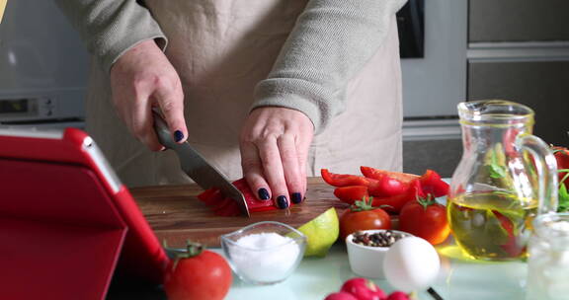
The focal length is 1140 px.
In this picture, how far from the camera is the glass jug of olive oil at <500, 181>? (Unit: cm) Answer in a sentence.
The z-distance from the camera to the glass jug of olive oil at <500, 181> is 110.3cm.

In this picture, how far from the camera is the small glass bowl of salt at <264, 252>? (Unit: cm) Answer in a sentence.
The z-distance from the camera to the small glass bowl of salt at <264, 252> is 104.9cm.

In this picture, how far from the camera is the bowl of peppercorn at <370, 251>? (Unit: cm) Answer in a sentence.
The z-distance from the camera to the bowl of peppercorn at <370, 251> is 108.0cm.

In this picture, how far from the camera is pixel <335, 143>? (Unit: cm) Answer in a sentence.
The z-distance from the camera to pixel <335, 143> is 164.4cm.

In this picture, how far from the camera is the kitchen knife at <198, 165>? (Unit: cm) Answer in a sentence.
The z-distance from the camera to the kitchen knife at <198, 165> is 136.8cm.

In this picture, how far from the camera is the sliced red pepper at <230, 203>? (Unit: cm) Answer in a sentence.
The z-distance from the camera to the sliced red pepper at <230, 203> is 130.6cm.

